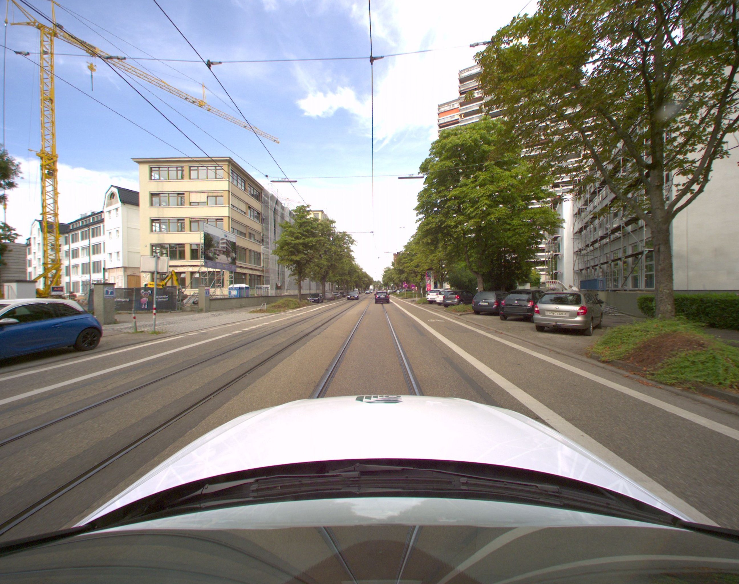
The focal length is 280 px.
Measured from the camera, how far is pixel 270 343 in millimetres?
8131

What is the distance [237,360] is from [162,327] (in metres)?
9.29

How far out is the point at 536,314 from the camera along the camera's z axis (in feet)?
31.3

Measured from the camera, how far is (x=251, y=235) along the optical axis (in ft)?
163

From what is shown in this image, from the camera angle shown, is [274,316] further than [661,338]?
Yes

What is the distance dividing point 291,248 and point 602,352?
27.2 meters

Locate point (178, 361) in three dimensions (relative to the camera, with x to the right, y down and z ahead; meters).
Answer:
(-4.41, 1.57, 6.23)

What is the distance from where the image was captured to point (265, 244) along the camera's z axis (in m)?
52.4

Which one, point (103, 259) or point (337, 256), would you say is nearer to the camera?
point (337, 256)

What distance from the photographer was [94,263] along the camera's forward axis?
6297cm

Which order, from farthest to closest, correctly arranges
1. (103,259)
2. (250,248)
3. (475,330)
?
1. (103,259)
2. (250,248)
3. (475,330)

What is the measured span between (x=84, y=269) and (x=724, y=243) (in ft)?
330

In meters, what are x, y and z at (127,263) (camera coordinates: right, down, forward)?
(-43.47, -4.66, 48.57)

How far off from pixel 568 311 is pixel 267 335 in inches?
395

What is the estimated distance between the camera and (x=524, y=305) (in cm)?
1275

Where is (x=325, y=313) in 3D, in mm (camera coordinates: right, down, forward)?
(-3417, 1571, 19274)

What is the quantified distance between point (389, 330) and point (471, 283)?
27766 mm

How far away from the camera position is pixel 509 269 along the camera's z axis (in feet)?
81.7

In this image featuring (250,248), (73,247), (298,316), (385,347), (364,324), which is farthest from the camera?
(73,247)

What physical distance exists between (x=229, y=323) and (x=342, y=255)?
104 feet

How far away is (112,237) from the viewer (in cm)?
4943

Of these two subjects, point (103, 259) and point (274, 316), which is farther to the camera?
point (103, 259)

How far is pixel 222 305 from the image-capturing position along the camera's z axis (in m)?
23.0
